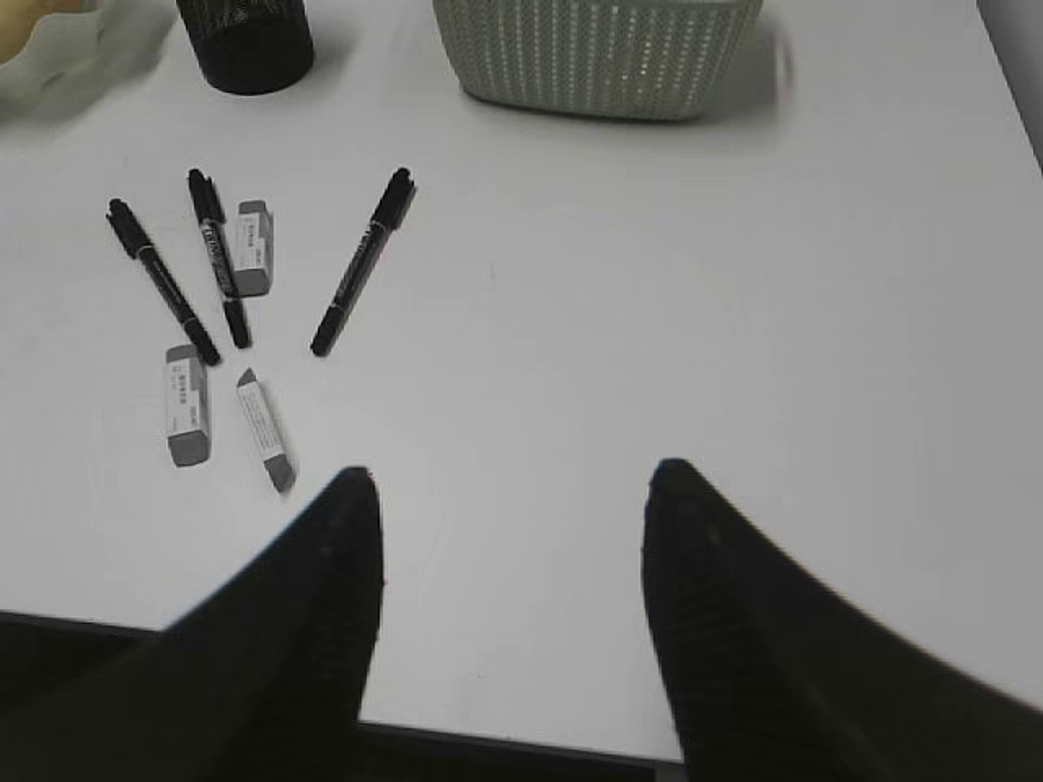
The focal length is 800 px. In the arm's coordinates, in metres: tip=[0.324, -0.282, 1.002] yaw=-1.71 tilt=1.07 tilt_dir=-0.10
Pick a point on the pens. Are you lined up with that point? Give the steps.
Pens: at (364, 259)
Going straight down, the gripper lands at: (548, 779)
Offset right in the picture ≈ -0.089 m
Offset up in the picture ≈ 0.246 m
Picture right, in the arm's axes = (cos(yaw), sin(yaw)) = (cos(-1.71), sin(-1.71)) = (-0.139, -0.990)
Picture up, in the arm's axes = (-sin(yaw), cos(yaw)) = (0.990, -0.139)
Move = offset right * picture right + offset up * picture up = -0.089 * (-0.139, -0.990) + 0.246 * (0.990, -0.139) = (0.256, 0.054) m
New position = tip + move = (0.324, -0.282) + (0.256, 0.054) = (0.580, -0.228) m
Distance to move = sqrt(0.256^2 + 0.054^2) = 0.262 m
Lined up (within 0.02 m)? 0.262 >= 0.02, so no
